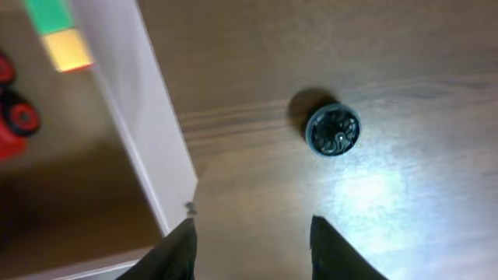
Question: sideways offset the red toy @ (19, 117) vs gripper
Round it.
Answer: 20 centimetres left.

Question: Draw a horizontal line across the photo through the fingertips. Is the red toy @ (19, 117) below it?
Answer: No.

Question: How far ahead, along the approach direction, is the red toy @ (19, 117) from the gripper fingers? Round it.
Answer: 13 centimetres.

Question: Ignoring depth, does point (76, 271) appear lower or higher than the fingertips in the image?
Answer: Lower.

